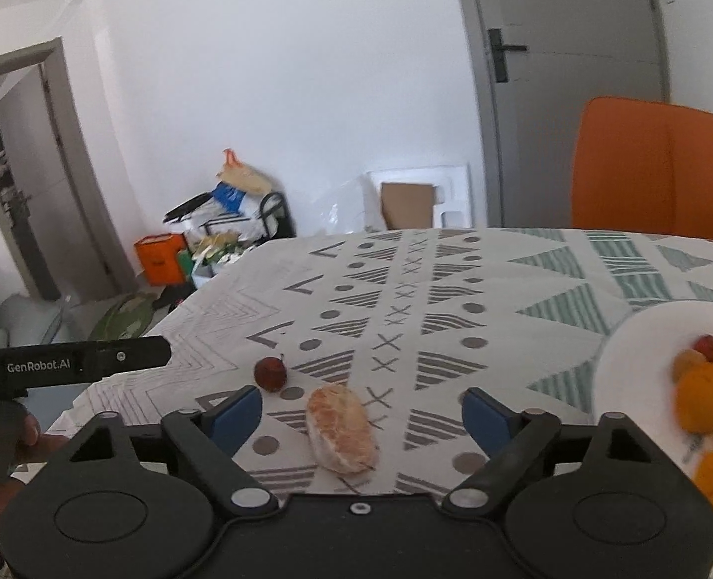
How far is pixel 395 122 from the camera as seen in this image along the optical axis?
151.9 centimetres

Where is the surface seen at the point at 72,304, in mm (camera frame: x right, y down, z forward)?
(-2482, 101, 2563)

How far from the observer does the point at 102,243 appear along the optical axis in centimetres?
227.1

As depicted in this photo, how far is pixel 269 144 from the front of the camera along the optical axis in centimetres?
176.4

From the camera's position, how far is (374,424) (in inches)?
8.75

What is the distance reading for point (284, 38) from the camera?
1433mm

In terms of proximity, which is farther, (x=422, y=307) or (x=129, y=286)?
(x=129, y=286)

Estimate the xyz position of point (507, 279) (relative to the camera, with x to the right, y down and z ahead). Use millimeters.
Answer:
(139, -10, 325)

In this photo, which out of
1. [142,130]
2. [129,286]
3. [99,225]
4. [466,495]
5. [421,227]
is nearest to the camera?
[466,495]

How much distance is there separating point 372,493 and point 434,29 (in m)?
1.616

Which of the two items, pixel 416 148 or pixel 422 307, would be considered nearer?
pixel 422 307

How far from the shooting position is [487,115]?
4.461ft

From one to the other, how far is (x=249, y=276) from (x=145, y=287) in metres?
2.462

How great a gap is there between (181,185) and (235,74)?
2.626 feet

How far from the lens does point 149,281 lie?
7.951 ft

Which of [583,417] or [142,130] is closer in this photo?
[583,417]

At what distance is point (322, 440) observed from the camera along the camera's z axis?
0.196 meters

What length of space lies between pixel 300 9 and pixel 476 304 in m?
1.697

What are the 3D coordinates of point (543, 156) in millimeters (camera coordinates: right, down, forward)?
(784, -566, 1357)

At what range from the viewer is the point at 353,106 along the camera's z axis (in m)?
1.534

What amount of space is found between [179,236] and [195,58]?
42.48 inches

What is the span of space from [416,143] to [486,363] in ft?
4.868

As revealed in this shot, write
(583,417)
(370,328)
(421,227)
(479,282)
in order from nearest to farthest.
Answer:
1. (583,417)
2. (370,328)
3. (479,282)
4. (421,227)
